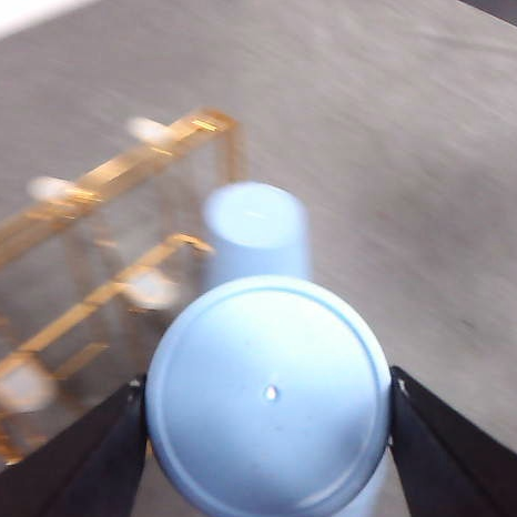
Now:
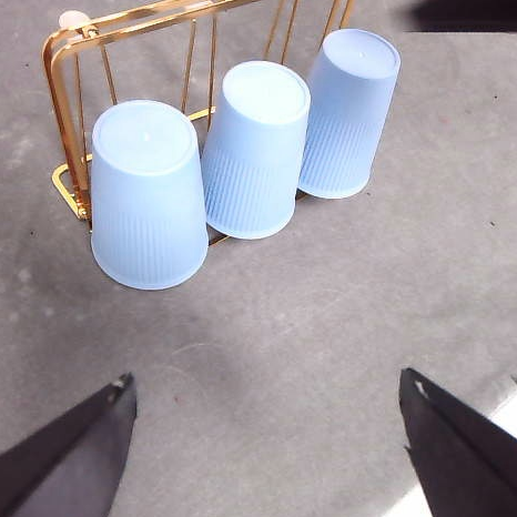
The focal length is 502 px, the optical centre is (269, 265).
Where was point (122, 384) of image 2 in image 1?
on the gripper
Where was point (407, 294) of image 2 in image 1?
hidden
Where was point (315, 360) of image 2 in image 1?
out of view
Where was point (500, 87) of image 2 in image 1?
[439, 166]
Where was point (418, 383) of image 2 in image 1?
on the gripper
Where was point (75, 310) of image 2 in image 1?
out of view
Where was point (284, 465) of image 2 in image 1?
out of view
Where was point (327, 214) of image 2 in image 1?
hidden
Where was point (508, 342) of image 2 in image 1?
out of view
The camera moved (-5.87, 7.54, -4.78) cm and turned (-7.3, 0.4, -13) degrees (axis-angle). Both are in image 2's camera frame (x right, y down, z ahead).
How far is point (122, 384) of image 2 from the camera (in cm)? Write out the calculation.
Same point in image 1: it moves with the camera, so can't triangulate
Depth ≈ 11.6 cm
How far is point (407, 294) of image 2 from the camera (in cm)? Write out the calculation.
Same point in image 1: hidden, so can't triangulate
Depth ≈ 44.4 cm
